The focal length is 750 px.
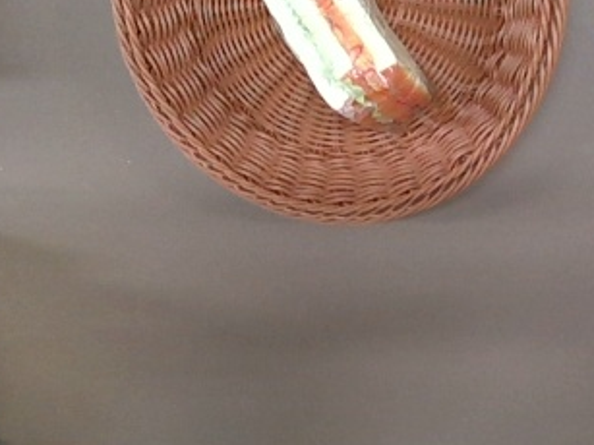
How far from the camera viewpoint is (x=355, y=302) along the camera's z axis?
1.994 feet

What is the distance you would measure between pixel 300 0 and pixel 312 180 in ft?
0.432

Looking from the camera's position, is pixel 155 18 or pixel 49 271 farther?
pixel 49 271

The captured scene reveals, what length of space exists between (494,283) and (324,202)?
154mm

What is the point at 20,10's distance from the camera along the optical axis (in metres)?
0.597

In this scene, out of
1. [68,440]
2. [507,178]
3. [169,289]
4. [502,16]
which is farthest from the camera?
[68,440]

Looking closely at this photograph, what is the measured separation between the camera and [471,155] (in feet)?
1.669

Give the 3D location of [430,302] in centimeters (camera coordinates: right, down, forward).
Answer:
(10.8, 6.5, 59.5)

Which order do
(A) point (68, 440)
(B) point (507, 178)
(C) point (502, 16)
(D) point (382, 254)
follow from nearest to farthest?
(C) point (502, 16), (B) point (507, 178), (D) point (382, 254), (A) point (68, 440)

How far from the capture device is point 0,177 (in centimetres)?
63.9

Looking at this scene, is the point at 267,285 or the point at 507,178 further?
the point at 267,285

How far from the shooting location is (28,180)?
24.99 inches

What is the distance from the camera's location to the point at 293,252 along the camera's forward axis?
0.606 meters

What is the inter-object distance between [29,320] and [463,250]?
0.372m

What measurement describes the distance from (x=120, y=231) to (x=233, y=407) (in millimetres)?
176

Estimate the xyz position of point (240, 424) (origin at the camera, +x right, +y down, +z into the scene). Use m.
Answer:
(-0.049, 0.178, 0.662)

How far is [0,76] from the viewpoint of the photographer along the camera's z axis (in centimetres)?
61.5

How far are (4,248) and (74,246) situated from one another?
0.059m

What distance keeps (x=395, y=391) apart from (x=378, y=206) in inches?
7.12

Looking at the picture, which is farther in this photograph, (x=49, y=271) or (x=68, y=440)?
(x=68, y=440)

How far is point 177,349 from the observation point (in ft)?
2.141

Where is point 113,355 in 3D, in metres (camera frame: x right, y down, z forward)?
(-0.155, 0.115, 0.666)

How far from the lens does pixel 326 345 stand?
62.4 cm
